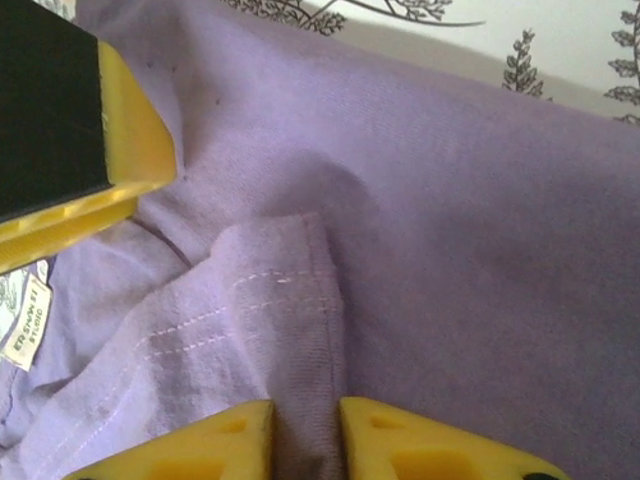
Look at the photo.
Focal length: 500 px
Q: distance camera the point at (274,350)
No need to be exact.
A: about 0.10 metres
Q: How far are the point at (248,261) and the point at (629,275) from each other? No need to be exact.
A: about 0.07 metres
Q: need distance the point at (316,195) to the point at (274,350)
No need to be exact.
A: about 0.04 metres
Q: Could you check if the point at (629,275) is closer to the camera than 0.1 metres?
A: yes
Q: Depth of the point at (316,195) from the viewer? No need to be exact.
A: about 0.12 metres
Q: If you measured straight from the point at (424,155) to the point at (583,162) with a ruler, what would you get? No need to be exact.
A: about 0.03 metres
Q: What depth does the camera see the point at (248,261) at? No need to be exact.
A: about 0.11 metres
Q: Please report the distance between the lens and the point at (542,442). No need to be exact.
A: about 0.09 metres
